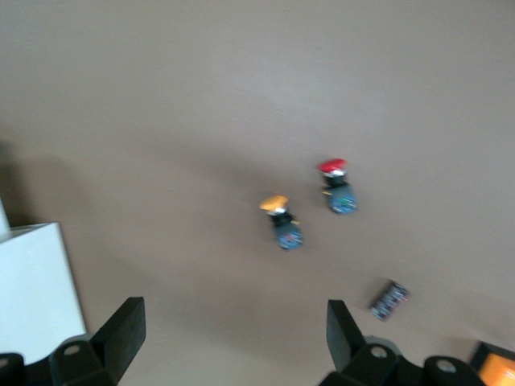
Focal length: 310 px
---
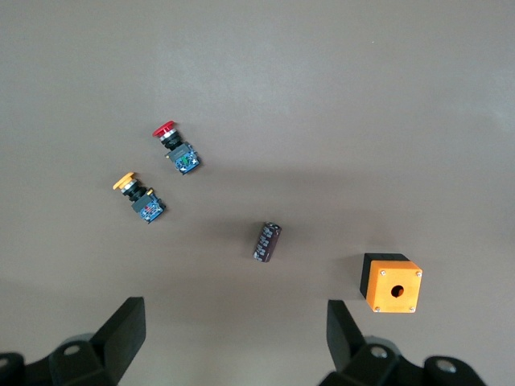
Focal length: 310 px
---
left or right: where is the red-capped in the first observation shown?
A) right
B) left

A

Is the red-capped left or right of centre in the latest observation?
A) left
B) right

A

